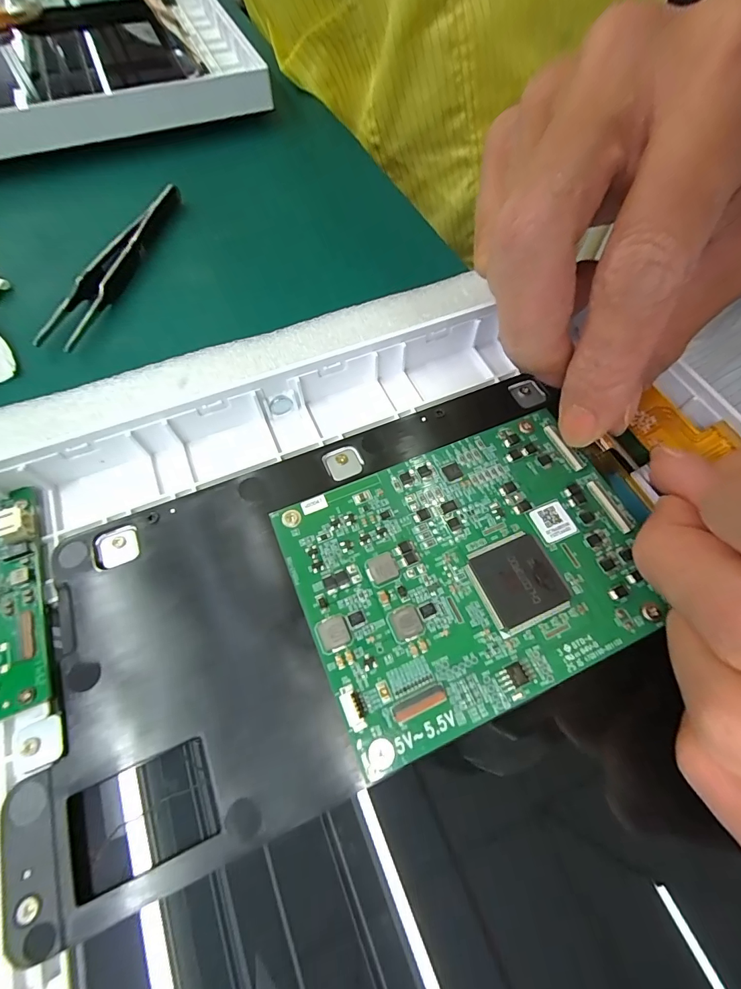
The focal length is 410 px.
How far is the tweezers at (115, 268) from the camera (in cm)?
18.9
